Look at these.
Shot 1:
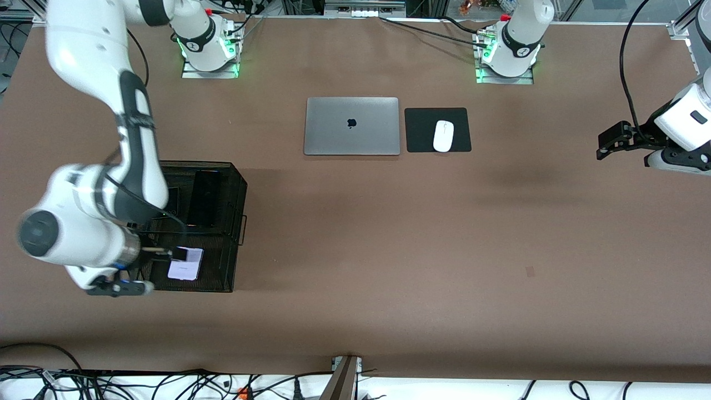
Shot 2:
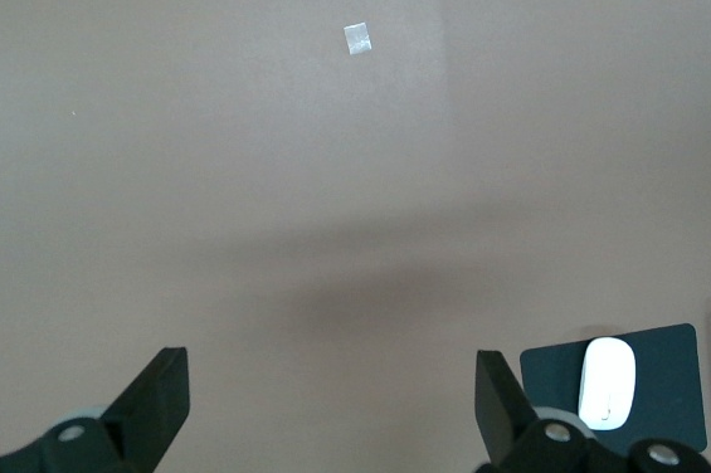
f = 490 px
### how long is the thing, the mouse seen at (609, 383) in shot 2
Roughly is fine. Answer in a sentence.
The span of the mouse seen at (609, 383) in shot 2 along its longest direction is 4 inches.

